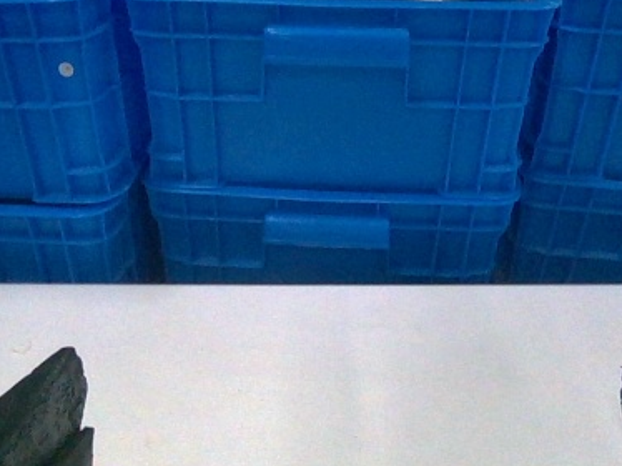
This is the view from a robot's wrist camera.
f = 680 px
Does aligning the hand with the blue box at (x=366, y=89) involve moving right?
Yes.
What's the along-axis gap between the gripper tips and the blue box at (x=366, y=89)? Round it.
Approx. 40 cm.
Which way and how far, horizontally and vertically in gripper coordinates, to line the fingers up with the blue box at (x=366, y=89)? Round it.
Right 4 cm and down 11 cm.
